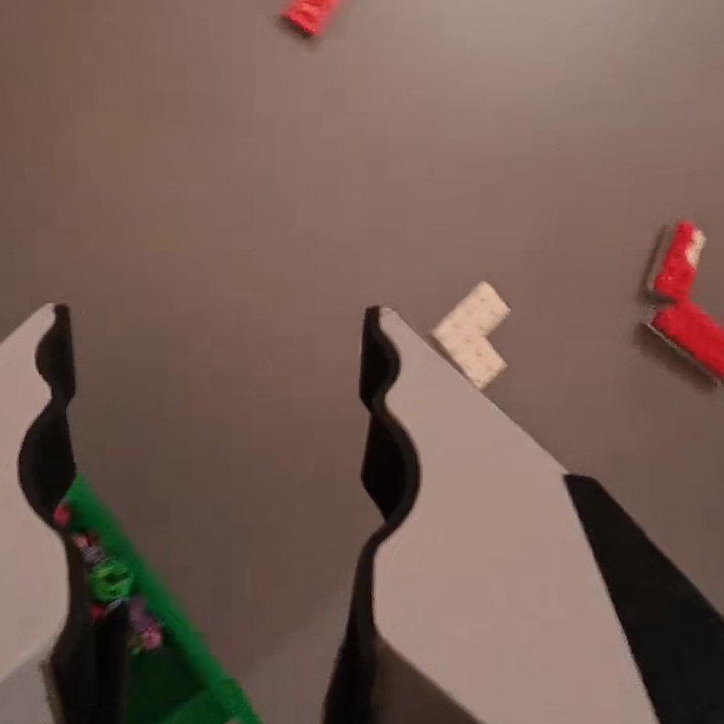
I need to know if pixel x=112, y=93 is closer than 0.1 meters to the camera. nope
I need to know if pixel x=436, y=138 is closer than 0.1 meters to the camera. nope
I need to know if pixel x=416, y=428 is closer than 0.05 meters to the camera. nope
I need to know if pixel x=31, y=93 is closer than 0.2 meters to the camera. nope
